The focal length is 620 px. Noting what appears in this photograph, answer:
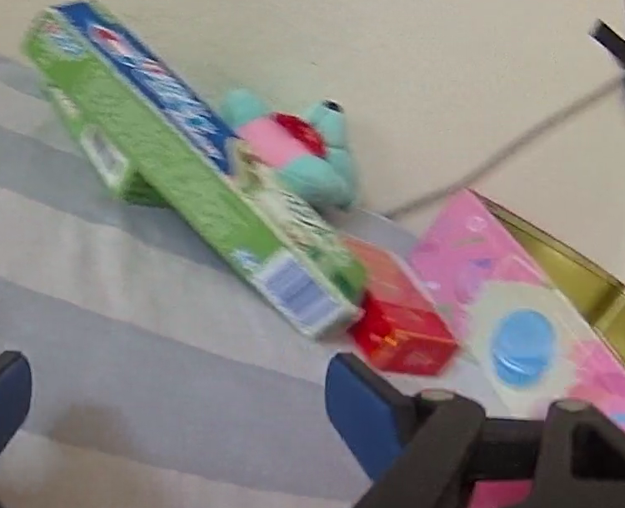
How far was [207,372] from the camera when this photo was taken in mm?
226

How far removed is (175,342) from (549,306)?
23.3 cm

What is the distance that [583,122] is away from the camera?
55.9 cm

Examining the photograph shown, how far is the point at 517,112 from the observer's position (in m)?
0.528

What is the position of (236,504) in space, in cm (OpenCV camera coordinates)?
(-2.1, 7.8, 18.3)

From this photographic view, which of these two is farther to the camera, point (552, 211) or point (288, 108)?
point (552, 211)

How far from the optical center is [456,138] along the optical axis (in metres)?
0.524

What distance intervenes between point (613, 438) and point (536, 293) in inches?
11.48

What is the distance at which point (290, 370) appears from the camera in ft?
0.854

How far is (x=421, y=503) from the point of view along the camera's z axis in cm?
7.3

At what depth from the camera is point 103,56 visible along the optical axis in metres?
0.260

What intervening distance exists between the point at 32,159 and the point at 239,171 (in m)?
0.100

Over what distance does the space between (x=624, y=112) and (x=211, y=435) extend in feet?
1.808

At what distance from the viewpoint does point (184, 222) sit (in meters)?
0.312

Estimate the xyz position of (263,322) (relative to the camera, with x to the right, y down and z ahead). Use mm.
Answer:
(-21, 31, 279)

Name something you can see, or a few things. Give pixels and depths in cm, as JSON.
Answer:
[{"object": "small red box", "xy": [404, 325], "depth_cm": 30.6}, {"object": "open pink tin", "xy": [483, 266], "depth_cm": 41.2}]

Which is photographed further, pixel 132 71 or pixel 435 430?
pixel 132 71

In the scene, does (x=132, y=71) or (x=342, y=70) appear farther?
(x=342, y=70)
